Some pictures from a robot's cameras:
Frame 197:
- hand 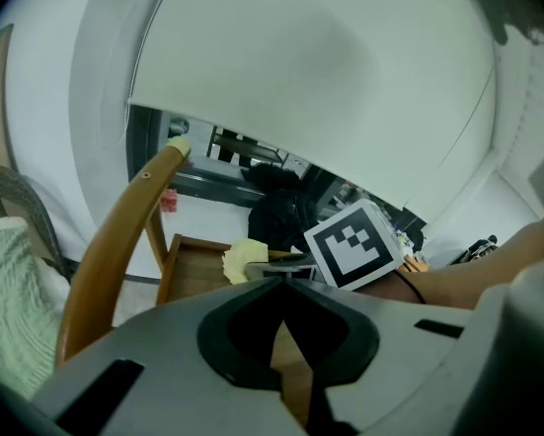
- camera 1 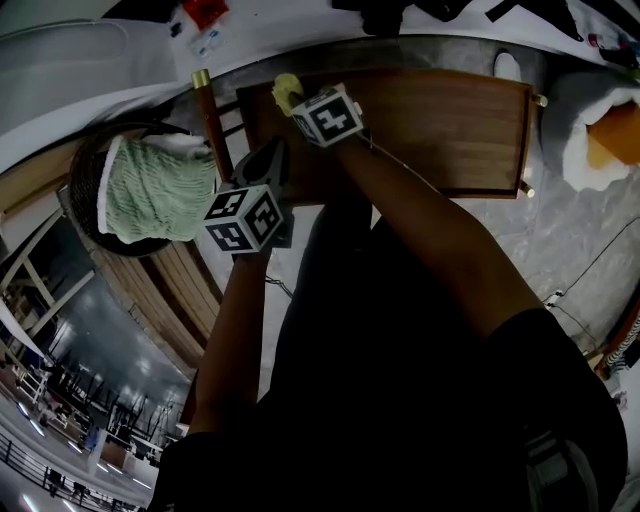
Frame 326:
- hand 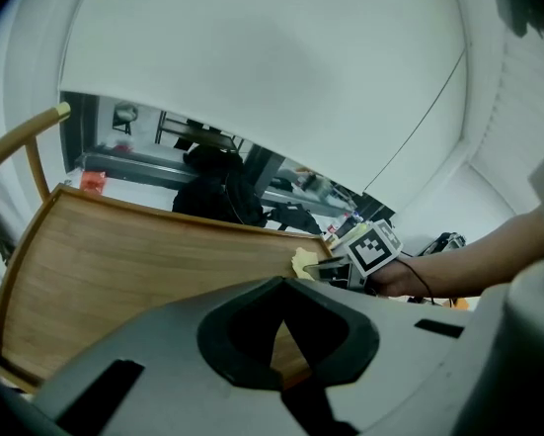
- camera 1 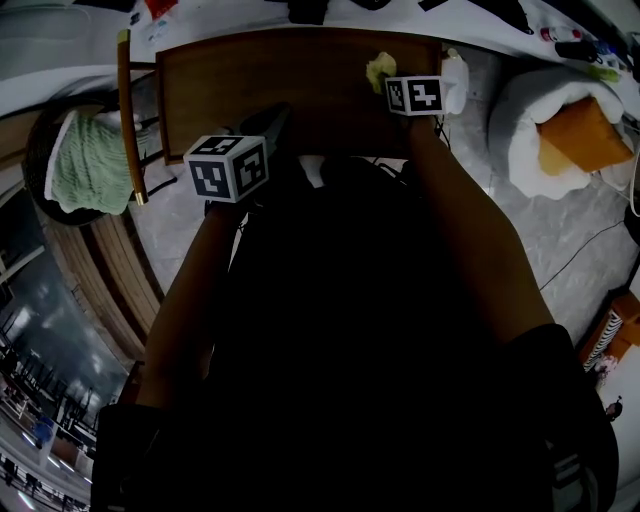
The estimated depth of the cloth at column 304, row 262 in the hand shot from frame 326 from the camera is 0.329 metres.
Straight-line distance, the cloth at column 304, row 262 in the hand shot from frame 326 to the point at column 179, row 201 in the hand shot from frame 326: 0.522 metres.
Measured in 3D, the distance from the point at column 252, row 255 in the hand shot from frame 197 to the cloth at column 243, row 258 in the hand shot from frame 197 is 0.014 metres.
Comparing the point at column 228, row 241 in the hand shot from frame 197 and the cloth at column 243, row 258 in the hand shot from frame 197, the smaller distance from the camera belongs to the cloth at column 243, row 258 in the hand shot from frame 197.
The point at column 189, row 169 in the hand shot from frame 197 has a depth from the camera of 0.691 metres.
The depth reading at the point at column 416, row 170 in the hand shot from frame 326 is 1.171 metres.
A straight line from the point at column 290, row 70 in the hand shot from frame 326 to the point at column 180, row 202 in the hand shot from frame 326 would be 0.621 metres long.
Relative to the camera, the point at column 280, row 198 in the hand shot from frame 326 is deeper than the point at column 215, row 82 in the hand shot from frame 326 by 0.686 metres.
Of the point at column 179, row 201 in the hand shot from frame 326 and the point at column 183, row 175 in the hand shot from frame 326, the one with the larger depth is the point at column 183, row 175 in the hand shot from frame 326.
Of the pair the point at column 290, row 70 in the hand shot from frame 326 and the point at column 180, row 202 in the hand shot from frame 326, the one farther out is the point at column 180, row 202 in the hand shot from frame 326.
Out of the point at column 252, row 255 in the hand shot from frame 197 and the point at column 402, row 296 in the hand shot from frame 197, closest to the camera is the point at column 402, row 296 in the hand shot from frame 197.
